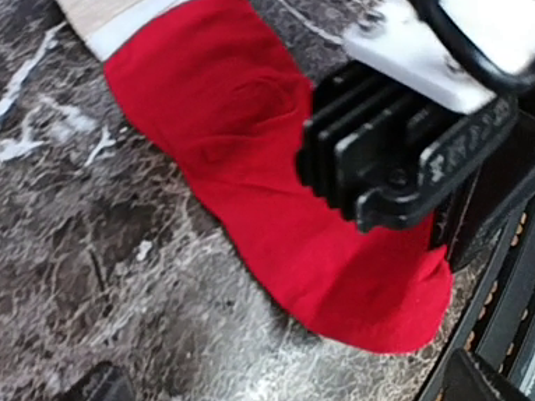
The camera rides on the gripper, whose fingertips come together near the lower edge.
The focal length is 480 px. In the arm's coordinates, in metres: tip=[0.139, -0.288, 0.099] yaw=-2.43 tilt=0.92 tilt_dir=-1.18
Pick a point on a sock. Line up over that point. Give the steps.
Sock: pixel (204, 80)
Where the gripper would land: (195, 362)
Gap right in the image ≈ -0.003 m
Gap up in the image ≈ 0.117 m
Image right, in the arm's axes = (cos(yaw), sin(yaw)) = (cos(-2.43), sin(-2.43)) = (-0.757, -0.653)
Image up, in the arm's axes = (-sin(yaw), cos(yaw)) = (0.653, -0.757)
Move = gap right · image right + gap up · image up = -0.003 · (-0.757, -0.653) + 0.117 · (0.653, -0.757) = (0.079, -0.087) m
Target = tip + move = (0.139, -0.288) + (0.079, -0.087) = (0.218, -0.375) m
Distance to move = √(0.079² + (-0.087)²) = 0.118 m
Already lined up (within 0.02 m)? 0.118 ≥ 0.02, so no
